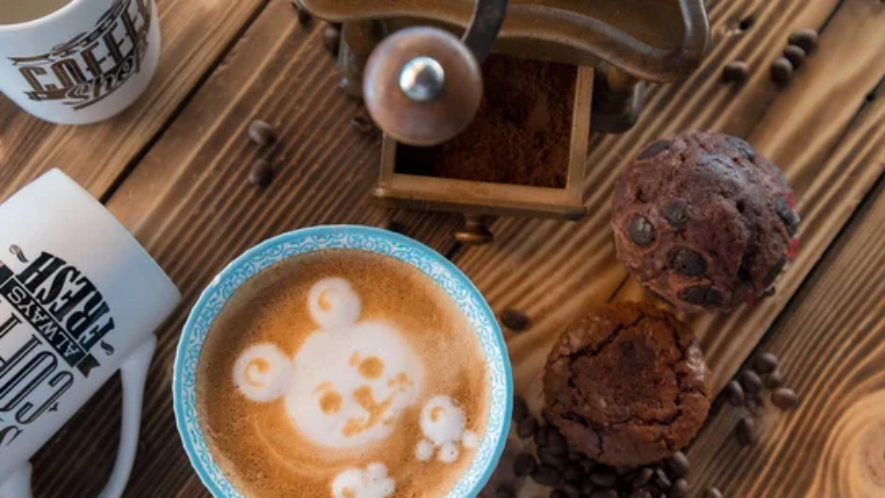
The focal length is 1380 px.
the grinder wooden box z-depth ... 19 inches.
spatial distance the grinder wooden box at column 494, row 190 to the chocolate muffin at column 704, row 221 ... 3 inches.
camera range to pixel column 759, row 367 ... 21 inches.
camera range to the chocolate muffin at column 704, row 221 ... 19 inches.
